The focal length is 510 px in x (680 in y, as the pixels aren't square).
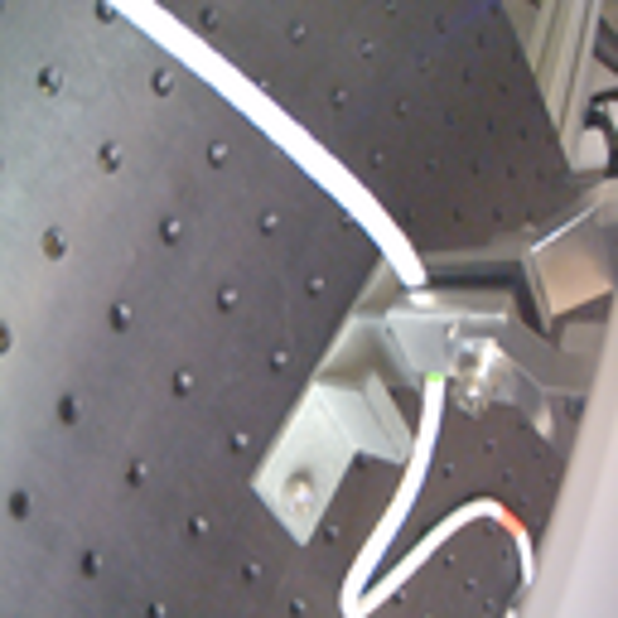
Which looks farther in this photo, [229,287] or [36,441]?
[229,287]

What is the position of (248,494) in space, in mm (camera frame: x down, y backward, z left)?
(44, -162, 19)

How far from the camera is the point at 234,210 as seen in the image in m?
0.159

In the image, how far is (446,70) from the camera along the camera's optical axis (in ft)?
0.733

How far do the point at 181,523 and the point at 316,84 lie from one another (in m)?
0.121

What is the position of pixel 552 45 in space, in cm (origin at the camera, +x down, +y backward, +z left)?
(-15.4, -34.7, -19.0)

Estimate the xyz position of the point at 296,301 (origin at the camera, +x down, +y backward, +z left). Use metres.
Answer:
(-0.003, -0.173, 0.003)

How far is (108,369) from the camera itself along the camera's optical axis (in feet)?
0.445

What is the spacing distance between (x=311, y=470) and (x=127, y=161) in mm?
97

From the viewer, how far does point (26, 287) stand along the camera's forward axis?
0.401ft

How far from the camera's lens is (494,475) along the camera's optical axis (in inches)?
9.72

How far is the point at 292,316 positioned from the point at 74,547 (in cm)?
8.8

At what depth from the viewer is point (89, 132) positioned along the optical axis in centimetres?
13.2

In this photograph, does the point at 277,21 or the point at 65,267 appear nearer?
the point at 65,267

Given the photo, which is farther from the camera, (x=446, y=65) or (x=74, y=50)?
(x=446, y=65)

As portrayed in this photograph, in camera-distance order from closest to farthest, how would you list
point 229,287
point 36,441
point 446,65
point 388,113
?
point 36,441 < point 229,287 < point 388,113 < point 446,65

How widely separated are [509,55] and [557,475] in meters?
0.192

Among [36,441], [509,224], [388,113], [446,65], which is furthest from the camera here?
[509,224]

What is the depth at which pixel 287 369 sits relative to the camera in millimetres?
171

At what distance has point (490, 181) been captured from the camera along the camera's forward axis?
0.242 m

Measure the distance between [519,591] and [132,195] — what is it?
258mm

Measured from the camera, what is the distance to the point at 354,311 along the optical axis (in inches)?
7.29

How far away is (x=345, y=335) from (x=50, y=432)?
3.97 inches
